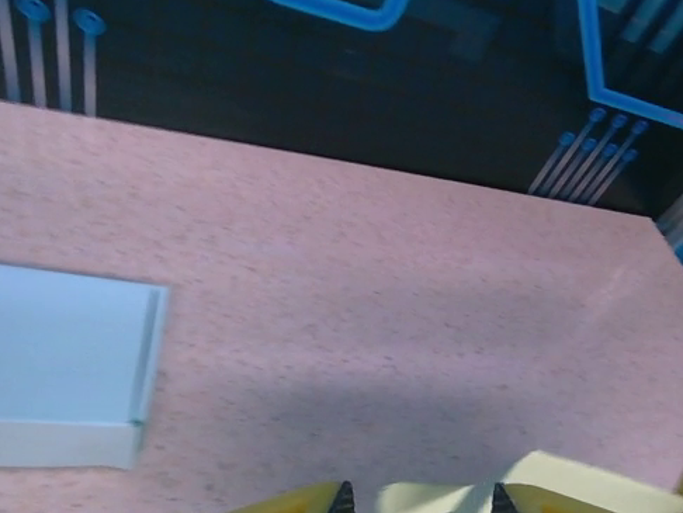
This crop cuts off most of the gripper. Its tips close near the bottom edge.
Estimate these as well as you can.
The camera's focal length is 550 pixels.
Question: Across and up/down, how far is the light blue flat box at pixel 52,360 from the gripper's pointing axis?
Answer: The gripper should go 20.3 centimetres to the left and 8.6 centimetres down.

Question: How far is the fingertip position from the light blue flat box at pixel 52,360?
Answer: The gap is 28.5 centimetres.

